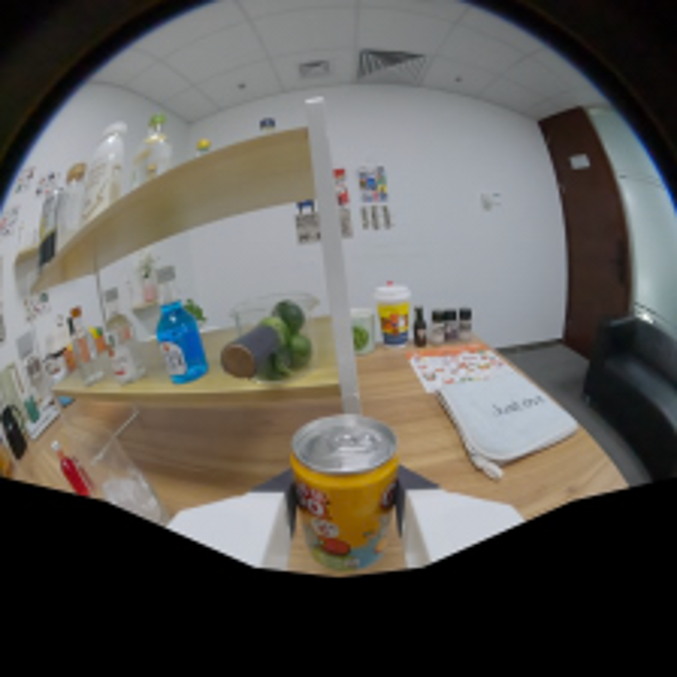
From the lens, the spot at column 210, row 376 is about 20.6 centimeters away.
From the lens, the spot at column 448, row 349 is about 59.3 centimeters away.
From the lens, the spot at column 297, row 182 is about 21.6 centimeters away.
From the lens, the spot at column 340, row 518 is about 9.6 centimeters away.
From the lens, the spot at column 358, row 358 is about 61.4 centimeters away.
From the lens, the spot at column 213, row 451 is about 33.3 centimeters away.
